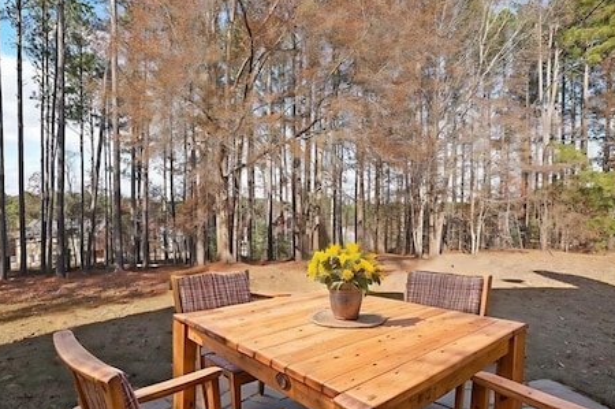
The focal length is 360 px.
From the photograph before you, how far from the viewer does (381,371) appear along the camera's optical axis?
1.23m

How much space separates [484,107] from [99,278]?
10.6 meters

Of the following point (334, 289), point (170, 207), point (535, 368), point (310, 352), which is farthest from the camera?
point (170, 207)

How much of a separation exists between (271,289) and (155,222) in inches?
470

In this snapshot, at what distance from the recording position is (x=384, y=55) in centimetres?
818

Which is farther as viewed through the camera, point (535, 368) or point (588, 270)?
point (588, 270)

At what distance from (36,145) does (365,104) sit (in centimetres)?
1049

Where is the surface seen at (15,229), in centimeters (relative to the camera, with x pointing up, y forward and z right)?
(-145, 1955, -1698)

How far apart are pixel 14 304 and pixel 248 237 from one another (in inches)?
300

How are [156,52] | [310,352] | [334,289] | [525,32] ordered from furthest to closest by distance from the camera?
1. [525,32]
2. [156,52]
3. [334,289]
4. [310,352]

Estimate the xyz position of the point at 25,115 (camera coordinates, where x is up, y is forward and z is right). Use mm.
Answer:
(2489, 9816, -8009)

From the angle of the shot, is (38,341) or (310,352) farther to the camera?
(38,341)

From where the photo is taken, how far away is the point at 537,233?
12863 mm

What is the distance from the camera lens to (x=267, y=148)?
800 centimetres

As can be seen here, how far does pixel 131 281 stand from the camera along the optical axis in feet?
23.3

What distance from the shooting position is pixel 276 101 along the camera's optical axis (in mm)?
8236

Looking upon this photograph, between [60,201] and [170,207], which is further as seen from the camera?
[170,207]

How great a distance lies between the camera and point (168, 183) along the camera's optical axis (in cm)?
1482

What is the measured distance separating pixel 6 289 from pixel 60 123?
4.14 metres

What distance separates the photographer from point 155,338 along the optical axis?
354cm

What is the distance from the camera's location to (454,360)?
1.33 metres

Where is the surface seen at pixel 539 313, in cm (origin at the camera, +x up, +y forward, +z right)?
(-141, 472, 291)

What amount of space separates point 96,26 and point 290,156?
6.18 meters
